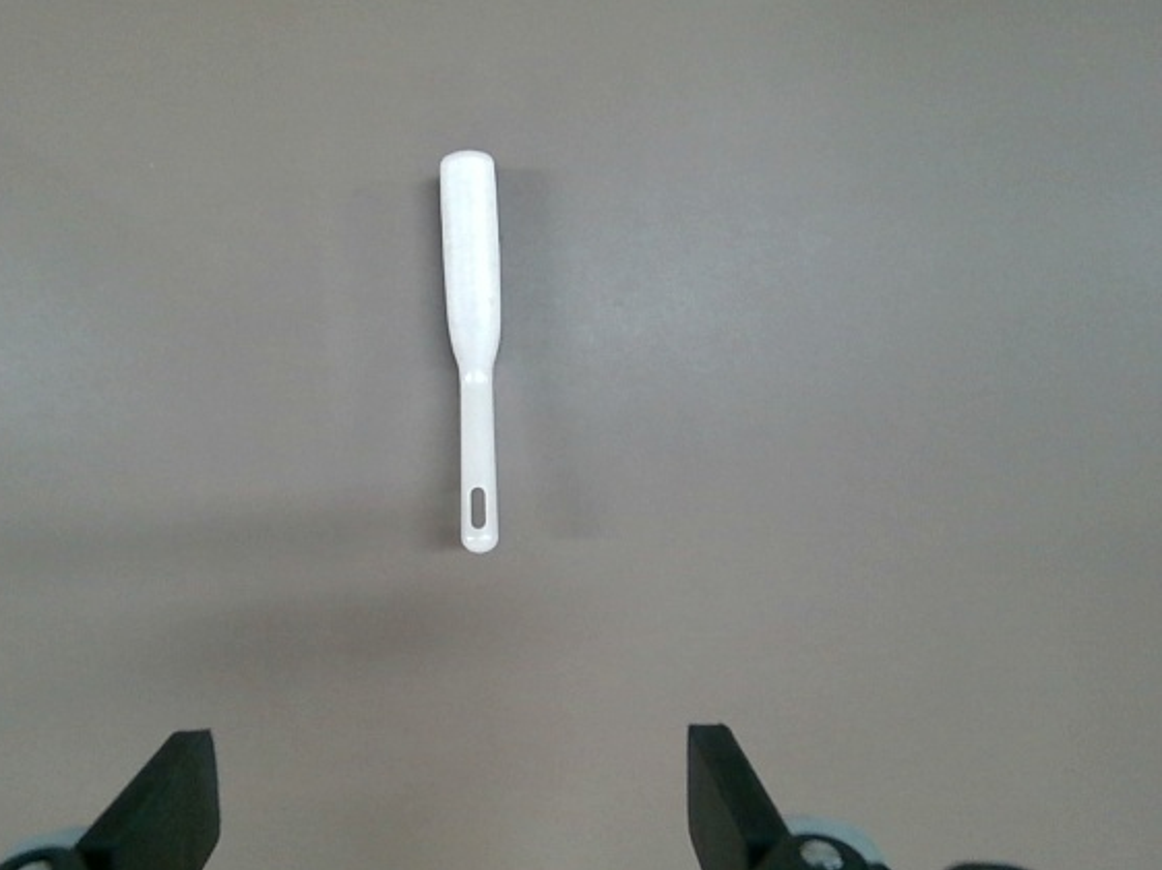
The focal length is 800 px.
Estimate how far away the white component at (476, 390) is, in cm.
54.3
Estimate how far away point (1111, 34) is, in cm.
58.7
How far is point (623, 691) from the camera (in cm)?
63.0
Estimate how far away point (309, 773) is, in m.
0.636
